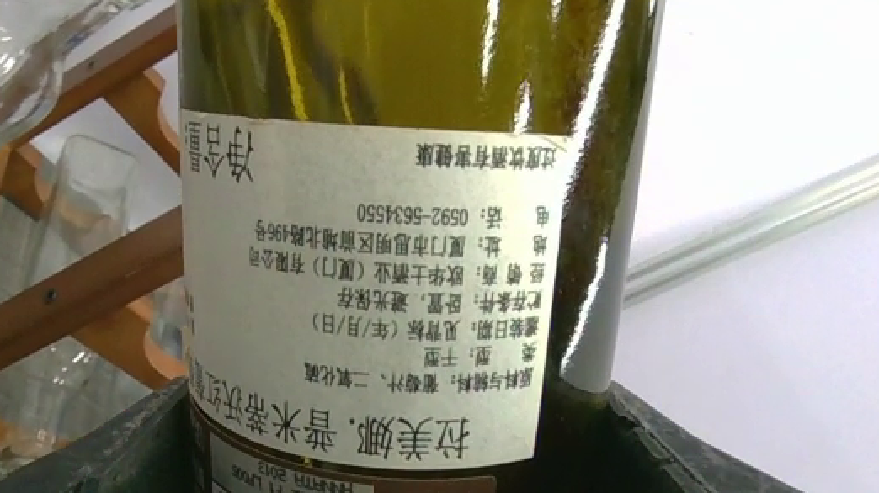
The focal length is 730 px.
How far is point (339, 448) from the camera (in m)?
0.10
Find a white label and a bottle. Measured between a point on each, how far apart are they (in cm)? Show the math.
White label: pixel (372, 231), depth ~ 9.3 cm
Bottle: pixel (418, 44), depth ~ 8.7 cm
Offset across the image ~ 2.3 cm
Depth offset = 9.3 - 8.7 = 0.6 cm
Distance = sqrt(offset across the image**2 + depth offset**2) = sqrt(2.3**2 + 0.6**2) = 2.4 cm
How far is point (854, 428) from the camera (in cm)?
67.2
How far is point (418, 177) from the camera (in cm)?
9.1
